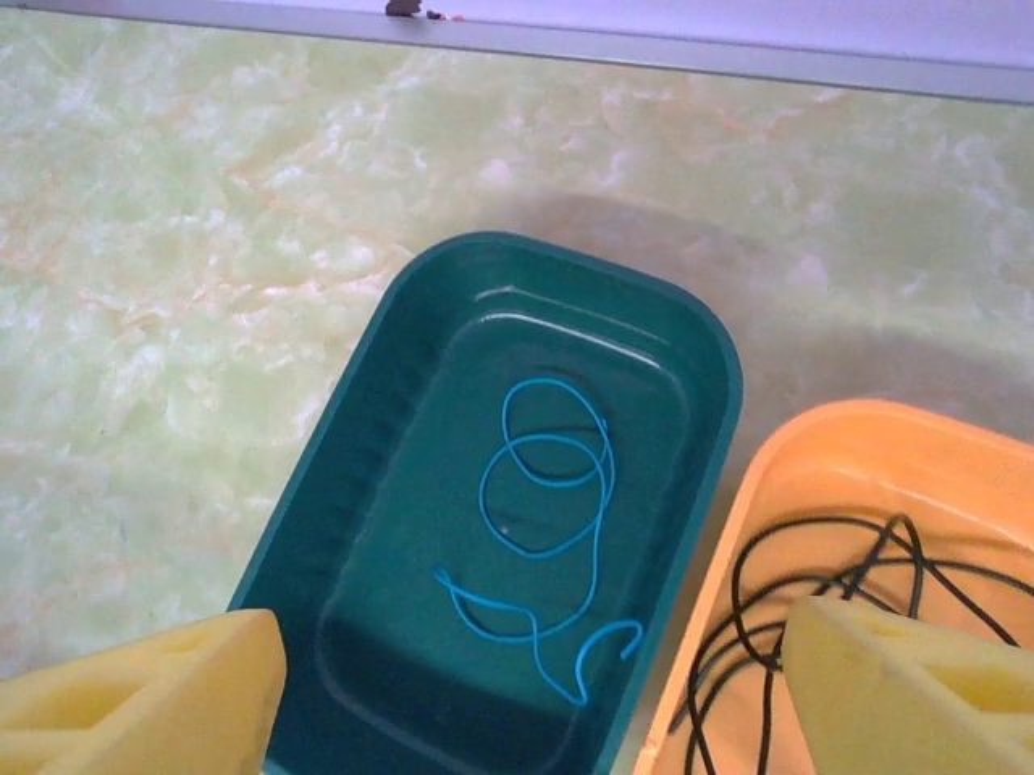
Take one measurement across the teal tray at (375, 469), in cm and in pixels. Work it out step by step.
Actual size ~ 16.5 cm
Opposite edges: (296, 466), (673, 602)
Apparent size = sqrt((673 - 296)**2 + (602 - 466)**2) = 401 px
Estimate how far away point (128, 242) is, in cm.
40.6
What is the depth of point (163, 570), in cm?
34.0
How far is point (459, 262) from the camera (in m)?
0.297
